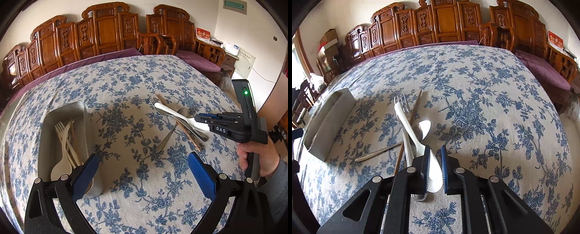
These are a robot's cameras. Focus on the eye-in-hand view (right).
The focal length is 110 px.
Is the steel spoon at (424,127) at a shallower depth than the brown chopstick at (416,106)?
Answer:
yes
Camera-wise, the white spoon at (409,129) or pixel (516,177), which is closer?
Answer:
That's pixel (516,177).
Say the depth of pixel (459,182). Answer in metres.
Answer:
Around 0.067 m.
